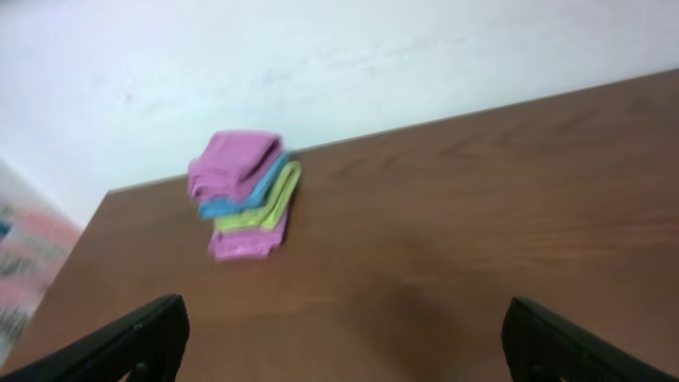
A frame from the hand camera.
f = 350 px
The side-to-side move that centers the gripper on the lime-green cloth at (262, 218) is 122 mm to the left.
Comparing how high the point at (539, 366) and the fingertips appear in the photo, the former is lower.
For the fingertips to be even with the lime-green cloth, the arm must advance 382 mm.
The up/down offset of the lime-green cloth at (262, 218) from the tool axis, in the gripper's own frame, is 195 mm down.
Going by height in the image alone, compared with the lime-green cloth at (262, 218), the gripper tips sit lower.
